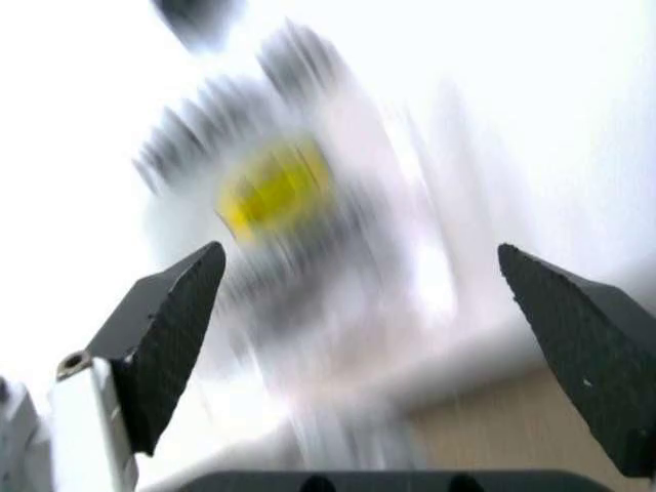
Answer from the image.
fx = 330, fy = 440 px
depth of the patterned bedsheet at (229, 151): not in frame
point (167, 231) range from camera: 0.375 meters
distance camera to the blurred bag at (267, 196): 0.383 meters
